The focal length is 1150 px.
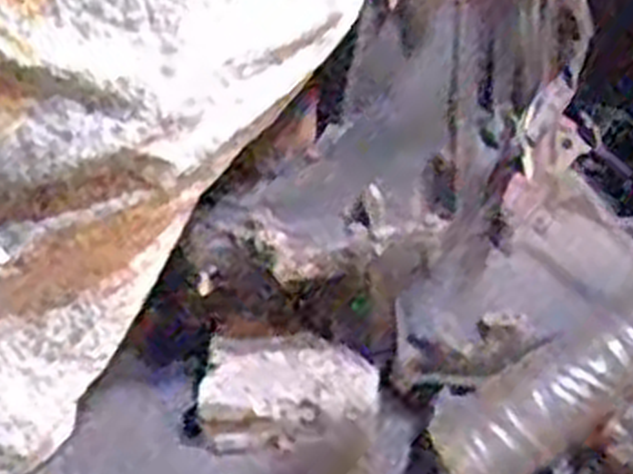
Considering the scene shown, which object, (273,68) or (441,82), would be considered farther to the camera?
(441,82)

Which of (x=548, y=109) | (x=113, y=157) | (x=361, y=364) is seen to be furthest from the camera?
(x=361, y=364)

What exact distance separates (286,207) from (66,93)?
0.281m

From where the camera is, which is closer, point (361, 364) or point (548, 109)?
point (548, 109)

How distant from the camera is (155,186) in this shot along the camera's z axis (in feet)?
2.734

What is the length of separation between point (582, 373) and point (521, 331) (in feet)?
0.208

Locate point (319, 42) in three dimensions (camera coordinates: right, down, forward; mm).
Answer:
(2, -153, 901)

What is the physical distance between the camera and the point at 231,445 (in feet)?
3.551

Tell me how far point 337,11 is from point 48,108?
0.251 m

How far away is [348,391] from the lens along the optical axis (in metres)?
1.063

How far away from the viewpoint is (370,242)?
0.999 m

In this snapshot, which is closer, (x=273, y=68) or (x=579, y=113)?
(x=273, y=68)

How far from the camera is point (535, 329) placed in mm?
997

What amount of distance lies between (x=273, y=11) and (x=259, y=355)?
384 mm

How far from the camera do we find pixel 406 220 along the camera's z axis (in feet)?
3.249

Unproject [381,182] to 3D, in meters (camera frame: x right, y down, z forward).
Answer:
(0.055, -0.046, 0.978)

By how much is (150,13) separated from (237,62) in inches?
3.49

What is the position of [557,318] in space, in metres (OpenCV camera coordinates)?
(0.209, 0.071, 0.993)

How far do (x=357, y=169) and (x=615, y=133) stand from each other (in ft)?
0.838

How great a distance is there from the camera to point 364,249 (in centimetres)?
100.0

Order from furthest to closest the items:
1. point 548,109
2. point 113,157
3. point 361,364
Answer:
point 361,364 → point 548,109 → point 113,157

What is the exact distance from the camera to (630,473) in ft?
3.204

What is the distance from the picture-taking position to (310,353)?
106.0cm
